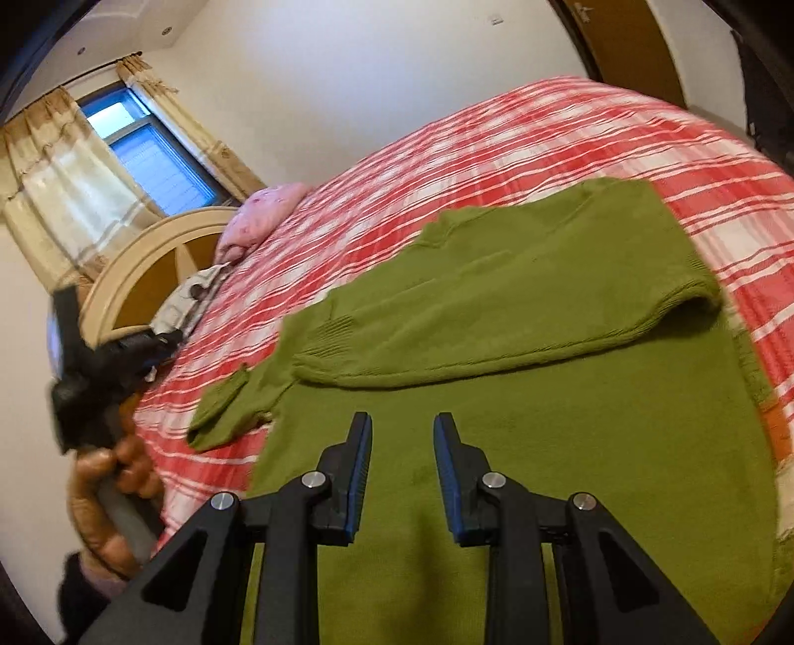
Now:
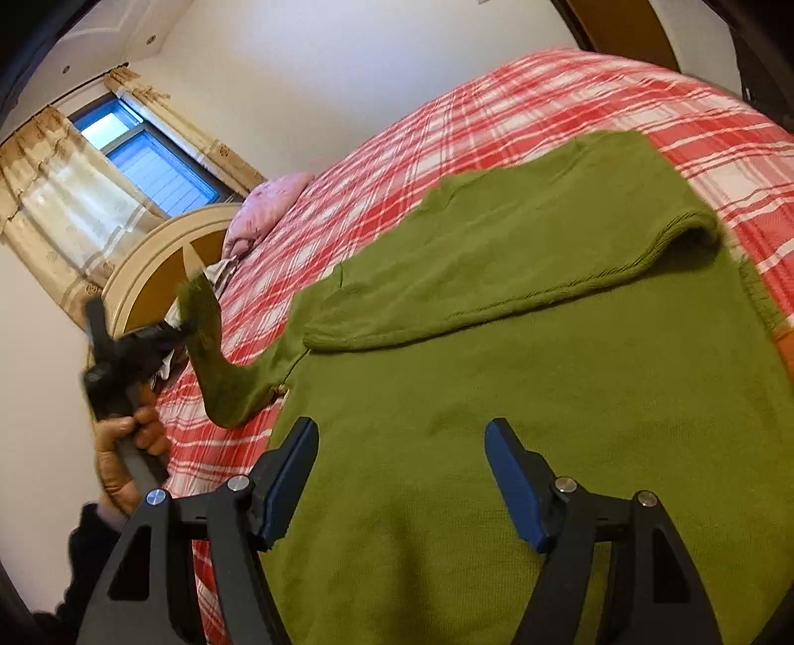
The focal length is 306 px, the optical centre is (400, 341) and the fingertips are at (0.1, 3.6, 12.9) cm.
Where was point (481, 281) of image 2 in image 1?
[473, 333]
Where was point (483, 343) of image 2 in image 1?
[471, 397]
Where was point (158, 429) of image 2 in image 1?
[145, 466]
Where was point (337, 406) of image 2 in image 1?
[323, 444]
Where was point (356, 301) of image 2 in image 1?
[346, 336]
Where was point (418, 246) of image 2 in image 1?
[412, 285]
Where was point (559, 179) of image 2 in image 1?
[561, 228]
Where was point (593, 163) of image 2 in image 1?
[597, 215]
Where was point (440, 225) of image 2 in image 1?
[436, 264]
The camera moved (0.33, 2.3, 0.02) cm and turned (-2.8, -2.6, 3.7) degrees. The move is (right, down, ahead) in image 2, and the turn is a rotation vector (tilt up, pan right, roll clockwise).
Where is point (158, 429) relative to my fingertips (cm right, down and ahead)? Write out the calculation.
Match in image 1: (145, 466)
Lens distortion: too large to triangulate
Depth ~ 22.0 cm
Right of the camera ~ -23.8 cm
Down from the camera ~ 8.6 cm
Offset = (right, down, depth) - fingertips = (-23.8, 8.6, 22.0) - (0.1, 3.6, 12.9) = (-23.9, 5.0, 9.1) cm
Between the fingers? no
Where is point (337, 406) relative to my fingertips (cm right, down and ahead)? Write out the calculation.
Match in image 1: (323, 444)
Lens distortion: too large to triangulate
Depth ~ 24.6 cm
Right of the camera ~ -5.2 cm
Down from the camera ~ 5.3 cm
Offset = (right, down, depth) - fingertips = (-5.2, 5.3, 24.6) - (0.1, 3.6, 12.9) = (-5.3, 1.7, 11.7) cm
Between the fingers? no
